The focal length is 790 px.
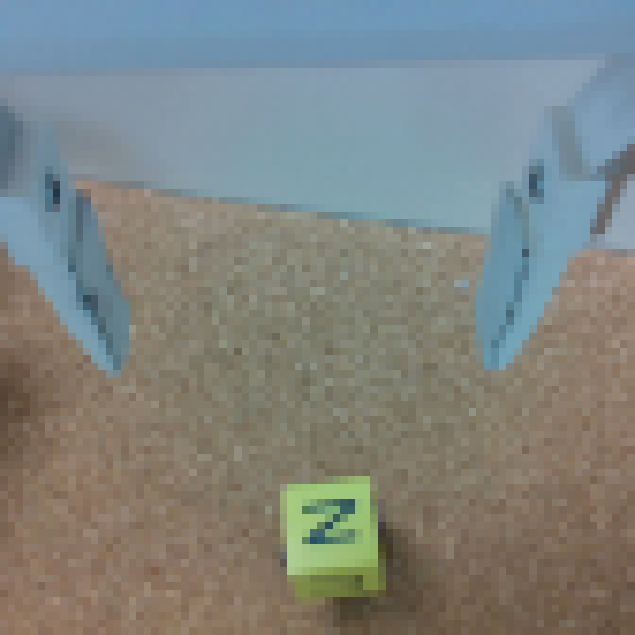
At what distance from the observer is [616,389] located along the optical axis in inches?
15.58

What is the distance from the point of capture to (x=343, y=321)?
0.438m

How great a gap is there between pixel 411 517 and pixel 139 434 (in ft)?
0.476

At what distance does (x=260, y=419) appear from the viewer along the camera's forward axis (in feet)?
1.337

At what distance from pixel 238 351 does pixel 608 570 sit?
21.1cm

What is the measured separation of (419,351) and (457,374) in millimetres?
24

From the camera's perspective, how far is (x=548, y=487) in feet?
1.216

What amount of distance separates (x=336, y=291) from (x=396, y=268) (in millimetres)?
37

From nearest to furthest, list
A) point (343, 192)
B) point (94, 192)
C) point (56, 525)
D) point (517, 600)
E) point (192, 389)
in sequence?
point (517, 600)
point (56, 525)
point (192, 389)
point (343, 192)
point (94, 192)

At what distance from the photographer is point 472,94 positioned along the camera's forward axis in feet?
1.390

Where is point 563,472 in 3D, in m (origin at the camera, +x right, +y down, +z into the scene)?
(0.111, 0.072, 0.374)

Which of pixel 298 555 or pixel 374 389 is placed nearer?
pixel 298 555

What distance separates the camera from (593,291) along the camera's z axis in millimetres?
431

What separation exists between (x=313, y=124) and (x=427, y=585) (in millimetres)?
258

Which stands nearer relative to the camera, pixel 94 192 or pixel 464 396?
pixel 464 396

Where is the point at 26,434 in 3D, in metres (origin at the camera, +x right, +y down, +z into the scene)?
(-0.155, 0.060, 0.417)

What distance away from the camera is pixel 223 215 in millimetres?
494

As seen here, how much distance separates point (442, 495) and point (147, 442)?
0.151 metres

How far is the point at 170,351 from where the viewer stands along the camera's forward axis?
438 millimetres

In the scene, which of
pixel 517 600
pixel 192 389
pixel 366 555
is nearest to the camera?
pixel 366 555

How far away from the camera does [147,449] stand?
405 mm

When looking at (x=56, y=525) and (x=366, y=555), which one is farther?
(x=56, y=525)

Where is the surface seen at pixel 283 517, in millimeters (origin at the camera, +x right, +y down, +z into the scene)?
(-20, 94, 376)
